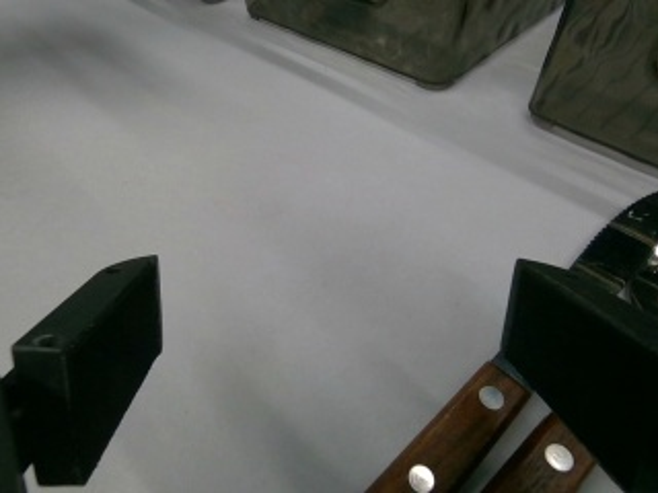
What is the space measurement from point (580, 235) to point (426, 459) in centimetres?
9.6

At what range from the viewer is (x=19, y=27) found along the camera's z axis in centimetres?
30.2

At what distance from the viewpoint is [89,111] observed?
0.23m

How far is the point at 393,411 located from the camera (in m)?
0.12

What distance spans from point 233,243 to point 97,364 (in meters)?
0.10

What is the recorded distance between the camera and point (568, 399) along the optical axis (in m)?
0.08

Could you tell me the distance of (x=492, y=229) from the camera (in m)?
0.16

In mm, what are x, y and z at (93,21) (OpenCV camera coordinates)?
(-165, -158, 297)

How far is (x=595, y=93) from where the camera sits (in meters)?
0.17

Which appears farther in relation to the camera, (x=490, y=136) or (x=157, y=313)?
(x=490, y=136)

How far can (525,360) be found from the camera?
0.09 meters

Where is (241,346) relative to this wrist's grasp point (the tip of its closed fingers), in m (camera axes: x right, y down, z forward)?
(-0.025, 0.024, 0.024)

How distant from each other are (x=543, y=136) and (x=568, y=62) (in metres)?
0.03

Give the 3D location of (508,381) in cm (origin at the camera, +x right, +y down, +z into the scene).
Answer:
(4.6, 3.5, 12.0)

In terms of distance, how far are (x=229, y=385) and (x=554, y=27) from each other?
245 mm

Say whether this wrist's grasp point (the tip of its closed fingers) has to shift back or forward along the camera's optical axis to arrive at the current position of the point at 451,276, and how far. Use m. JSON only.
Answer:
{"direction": "forward", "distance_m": 0.037}

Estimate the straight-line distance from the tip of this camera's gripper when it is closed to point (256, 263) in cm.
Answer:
5.0

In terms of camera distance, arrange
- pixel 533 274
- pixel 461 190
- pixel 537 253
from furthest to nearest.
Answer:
pixel 461 190 > pixel 537 253 > pixel 533 274

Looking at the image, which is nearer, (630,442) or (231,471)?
(630,442)

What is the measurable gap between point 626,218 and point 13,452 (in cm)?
17.6

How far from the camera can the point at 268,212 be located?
0.17 m

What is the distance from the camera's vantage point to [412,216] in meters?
0.17

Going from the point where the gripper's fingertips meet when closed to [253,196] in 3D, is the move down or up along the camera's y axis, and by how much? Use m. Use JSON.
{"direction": "up", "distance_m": 0.027}

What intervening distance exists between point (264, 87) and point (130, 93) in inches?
2.96

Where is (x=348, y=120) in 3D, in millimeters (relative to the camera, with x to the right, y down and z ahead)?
(8, -58, 206)

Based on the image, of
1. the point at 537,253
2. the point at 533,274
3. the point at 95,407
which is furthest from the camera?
the point at 537,253

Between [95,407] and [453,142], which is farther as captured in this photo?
[453,142]
